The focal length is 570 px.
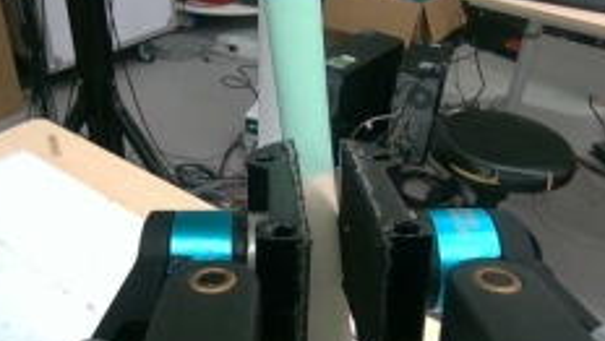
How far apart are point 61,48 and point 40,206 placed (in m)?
1.755

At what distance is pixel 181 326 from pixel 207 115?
86.73 inches

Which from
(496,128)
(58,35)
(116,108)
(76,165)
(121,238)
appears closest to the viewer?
(121,238)

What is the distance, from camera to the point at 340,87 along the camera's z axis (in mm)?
1715

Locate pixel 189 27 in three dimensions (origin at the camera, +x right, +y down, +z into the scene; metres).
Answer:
(-0.618, -0.776, 3.029)

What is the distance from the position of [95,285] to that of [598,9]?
1373 mm

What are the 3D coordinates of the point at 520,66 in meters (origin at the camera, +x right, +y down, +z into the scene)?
(0.684, -0.330, 1.845)

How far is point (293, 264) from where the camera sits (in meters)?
0.075

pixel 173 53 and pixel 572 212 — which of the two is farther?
pixel 173 53

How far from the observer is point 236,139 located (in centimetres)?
207.6

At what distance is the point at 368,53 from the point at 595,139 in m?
0.928

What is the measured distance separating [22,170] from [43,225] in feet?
0.431

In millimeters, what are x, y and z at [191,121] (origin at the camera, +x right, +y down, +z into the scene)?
(-433, -192, 2175)

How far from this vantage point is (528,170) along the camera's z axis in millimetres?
1164

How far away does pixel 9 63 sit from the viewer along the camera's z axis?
2057 mm

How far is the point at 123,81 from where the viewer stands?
7.993 feet

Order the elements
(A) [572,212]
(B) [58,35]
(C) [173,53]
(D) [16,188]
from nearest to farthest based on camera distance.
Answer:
(D) [16,188] → (A) [572,212] → (B) [58,35] → (C) [173,53]

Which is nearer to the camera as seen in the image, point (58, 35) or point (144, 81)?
point (58, 35)

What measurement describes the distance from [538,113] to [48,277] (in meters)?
2.134

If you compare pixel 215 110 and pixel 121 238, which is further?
pixel 215 110

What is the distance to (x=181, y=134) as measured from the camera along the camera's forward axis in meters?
2.097

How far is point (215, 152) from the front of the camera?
2003 millimetres

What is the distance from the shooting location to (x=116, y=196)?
0.708 m
